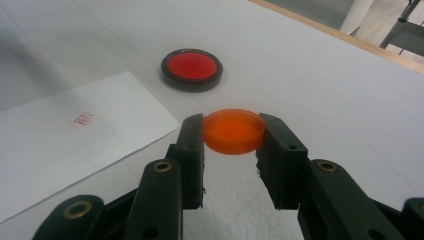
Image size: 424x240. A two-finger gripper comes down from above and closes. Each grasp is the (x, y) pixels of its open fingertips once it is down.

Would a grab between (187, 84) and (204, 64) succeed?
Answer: No

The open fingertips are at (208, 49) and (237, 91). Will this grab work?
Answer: No

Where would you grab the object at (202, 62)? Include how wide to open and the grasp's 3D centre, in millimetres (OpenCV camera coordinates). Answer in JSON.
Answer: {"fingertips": [[151, 69], [230, 75]], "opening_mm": 89, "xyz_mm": [-23, -54, 248]}

